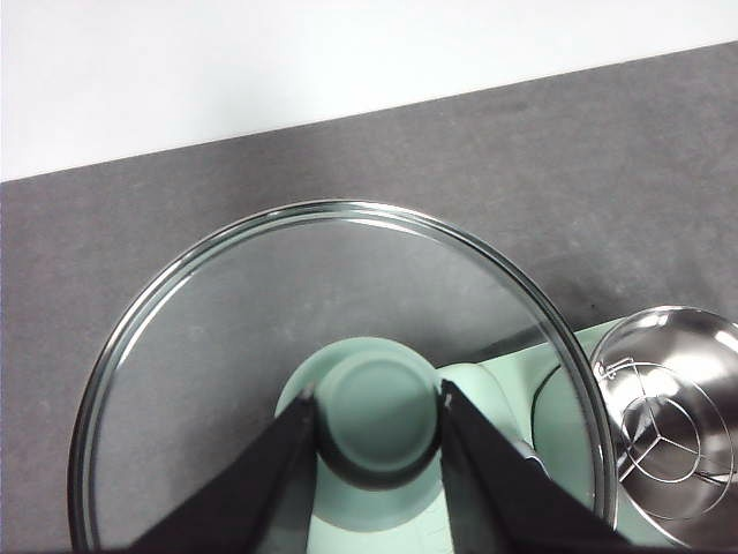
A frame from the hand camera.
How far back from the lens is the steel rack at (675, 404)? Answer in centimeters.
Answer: 40.7 centimetres
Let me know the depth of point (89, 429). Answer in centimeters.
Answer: 14.7 centimetres
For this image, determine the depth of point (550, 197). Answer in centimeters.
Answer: 56.3 centimetres
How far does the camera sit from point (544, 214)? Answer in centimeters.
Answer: 55.3 centimetres
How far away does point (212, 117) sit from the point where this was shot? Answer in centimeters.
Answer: 52.5 centimetres
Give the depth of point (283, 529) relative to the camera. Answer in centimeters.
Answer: 9.1 centimetres
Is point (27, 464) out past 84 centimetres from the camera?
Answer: nope
